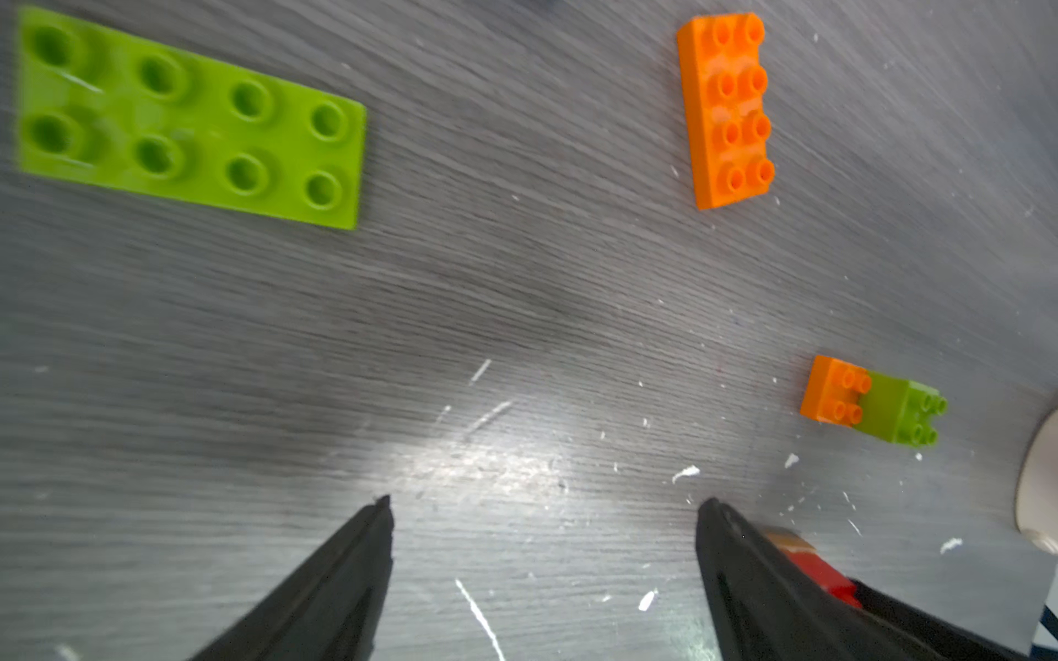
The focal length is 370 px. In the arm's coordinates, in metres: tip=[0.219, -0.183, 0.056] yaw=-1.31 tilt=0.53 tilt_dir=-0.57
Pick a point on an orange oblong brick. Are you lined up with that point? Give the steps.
Orange oblong brick: pixel (728, 108)
Where the gripper would land: (491, 453)
Error right in the image ~ 0.092 m
Error up in the image ~ 0.119 m
Image right, in the arm's axes = (cos(yaw), sin(yaw)) = (cos(-1.31), sin(-1.31)) = (0.258, -0.966)
Image up, in the arm's axes = (-sin(yaw), cos(yaw)) = (0.966, 0.258)
Move = error right * image right + error up * image up = 0.092 * (0.258, -0.966) + 0.119 * (0.966, 0.258) = (0.139, -0.058) m
New position = tip + move = (0.219, -0.183) + (0.139, -0.058) = (0.358, -0.241) m
Length of the move = sqrt(0.139**2 + (-0.058)**2) = 0.151 m
Lined up (within 0.02 m)? 0.151 >= 0.02, so no
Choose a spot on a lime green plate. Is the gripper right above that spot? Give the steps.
Lime green plate: pixel (188, 119)
Where the gripper would land: (491, 453)
Error right in the image ~ -0.073 m
Error up in the image ~ 0.093 m
Image right, in the arm's axes = (cos(yaw), sin(yaw)) = (cos(-1.31), sin(-1.31)) = (0.258, -0.966)
Image up, in the arm's axes = (-sin(yaw), cos(yaw)) = (0.966, 0.258)
Move = error right * image right + error up * image up = -0.073 * (0.258, -0.966) + 0.093 * (0.966, 0.258) = (0.071, 0.095) m
New position = tip + move = (0.219, -0.183) + (0.071, 0.095) = (0.290, -0.088) m
Length of the move = sqrt(0.071**2 + 0.095**2) = 0.119 m
Lined up (within 0.02 m)? 0.119 >= 0.02, so no
